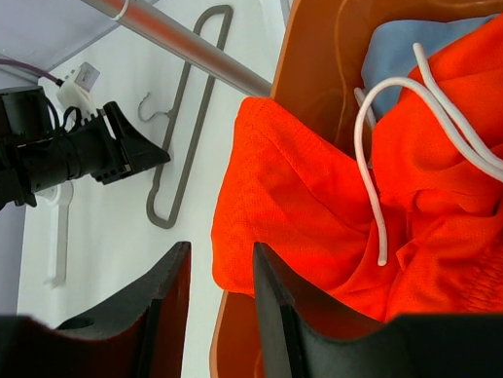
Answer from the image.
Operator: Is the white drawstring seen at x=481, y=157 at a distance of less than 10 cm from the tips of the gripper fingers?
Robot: no
